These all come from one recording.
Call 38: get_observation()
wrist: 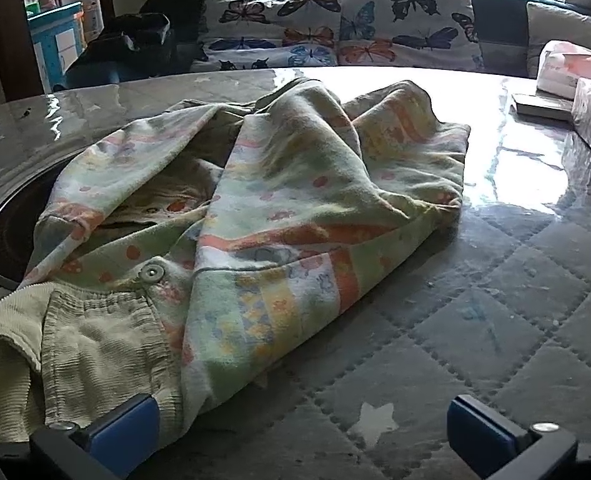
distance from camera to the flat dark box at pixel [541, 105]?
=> 45.5 cm.
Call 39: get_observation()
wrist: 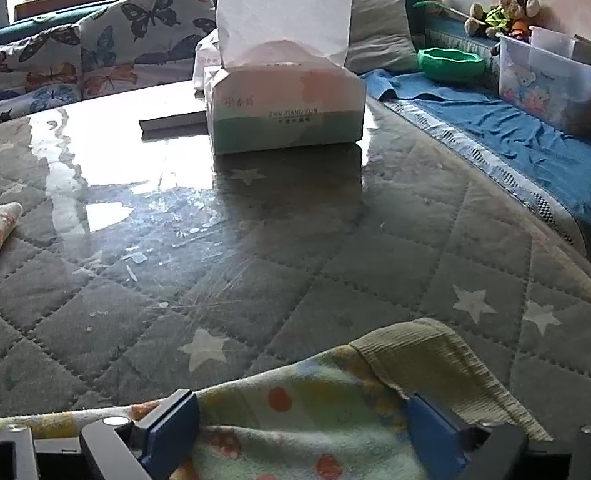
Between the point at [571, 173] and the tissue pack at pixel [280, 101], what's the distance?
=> 103.1 cm.
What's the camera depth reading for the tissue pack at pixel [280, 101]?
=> 34.4 cm.
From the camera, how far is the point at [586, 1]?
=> 132.7 cm.
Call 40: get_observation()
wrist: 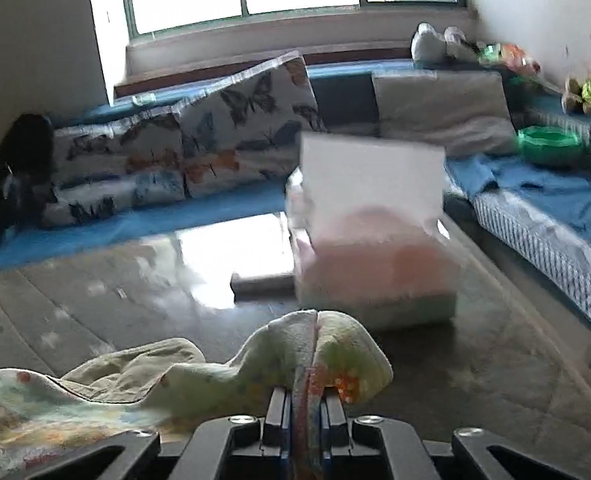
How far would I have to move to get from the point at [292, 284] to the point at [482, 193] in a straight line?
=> 109.2 cm.
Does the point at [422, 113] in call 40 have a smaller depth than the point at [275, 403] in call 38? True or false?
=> False.
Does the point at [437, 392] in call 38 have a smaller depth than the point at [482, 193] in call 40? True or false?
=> True.
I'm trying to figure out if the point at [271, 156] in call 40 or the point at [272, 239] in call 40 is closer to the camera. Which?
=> The point at [272, 239] in call 40.
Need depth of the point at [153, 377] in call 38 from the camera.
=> 18.2 cm.
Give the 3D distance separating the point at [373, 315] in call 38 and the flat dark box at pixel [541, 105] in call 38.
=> 38.5 cm.
